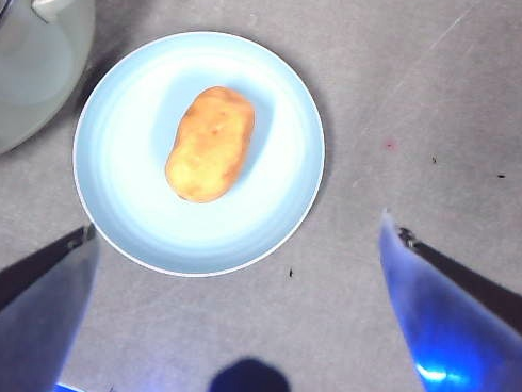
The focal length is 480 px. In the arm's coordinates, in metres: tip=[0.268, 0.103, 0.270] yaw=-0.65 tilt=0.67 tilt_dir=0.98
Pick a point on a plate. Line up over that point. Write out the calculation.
Plate: at (128, 198)
Going straight down, the gripper lands at: (250, 272)
Gap right in the picture ≈ -0.101 m
Gap up in the picture ≈ 0.057 m
Picture right, in the arm's axes = (cos(yaw), sin(yaw)) = (cos(-0.65), sin(-0.65)) = (0.796, -0.605)
Picture up, in the arm's axes = (-sin(yaw), cos(yaw)) = (0.605, 0.796)
Move = gap right * picture right + gap up * picture up = -0.101 * (0.796, -0.605) + 0.057 * (0.605, 0.796) = (-0.046, 0.106) m
Goal = tip + move = (0.268, 0.103) + (-0.046, 0.106) = (0.222, 0.209) m
Length of the move = sqrt((-0.046)^2 + 0.106^2) = 0.116 m
Lined up already (within 0.02 m)? 0.116 >= 0.02, so no
